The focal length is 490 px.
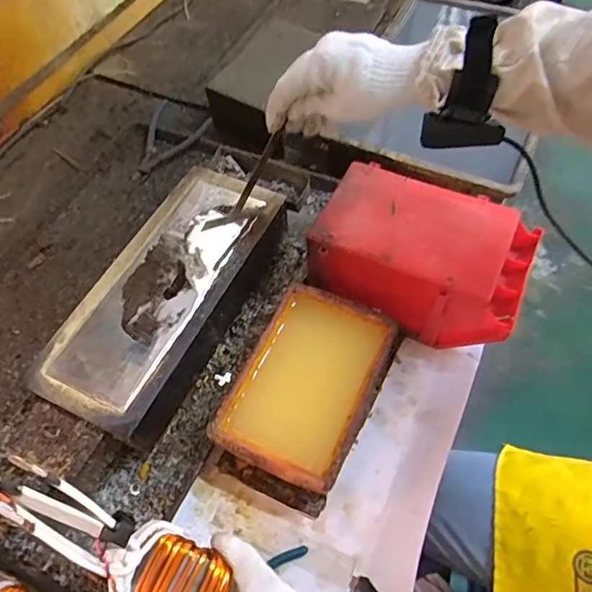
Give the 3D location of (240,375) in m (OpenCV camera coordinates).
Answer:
(-0.058, 0.083, 0.513)

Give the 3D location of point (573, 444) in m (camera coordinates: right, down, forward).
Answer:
(0.839, 0.449, 1.477)

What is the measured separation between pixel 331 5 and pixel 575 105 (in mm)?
872

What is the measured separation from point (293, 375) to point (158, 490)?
0.186m

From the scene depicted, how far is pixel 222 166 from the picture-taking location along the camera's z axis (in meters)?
0.652

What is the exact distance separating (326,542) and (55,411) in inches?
11.84

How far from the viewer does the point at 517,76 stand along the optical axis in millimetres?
367

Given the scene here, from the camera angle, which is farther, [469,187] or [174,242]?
[469,187]

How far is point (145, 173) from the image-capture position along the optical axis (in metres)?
0.764

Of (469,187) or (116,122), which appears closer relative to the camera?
(469,187)

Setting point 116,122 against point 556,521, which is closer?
point 556,521

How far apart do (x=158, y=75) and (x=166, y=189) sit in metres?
0.349

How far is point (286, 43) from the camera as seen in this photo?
836 mm

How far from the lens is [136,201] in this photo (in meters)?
0.732

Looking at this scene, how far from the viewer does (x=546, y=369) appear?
1464 millimetres

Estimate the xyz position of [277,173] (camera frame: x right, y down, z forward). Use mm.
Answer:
(-24, -164, 651)

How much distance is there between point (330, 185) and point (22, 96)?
23.45 inches

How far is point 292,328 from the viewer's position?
21.12 inches

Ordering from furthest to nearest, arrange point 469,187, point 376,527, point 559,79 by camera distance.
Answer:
point 469,187
point 376,527
point 559,79

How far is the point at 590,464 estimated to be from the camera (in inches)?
22.02

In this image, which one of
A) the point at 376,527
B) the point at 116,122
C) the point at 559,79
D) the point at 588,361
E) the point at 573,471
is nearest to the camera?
the point at 559,79

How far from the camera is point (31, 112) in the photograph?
0.894 metres

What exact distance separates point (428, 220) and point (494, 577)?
392 mm
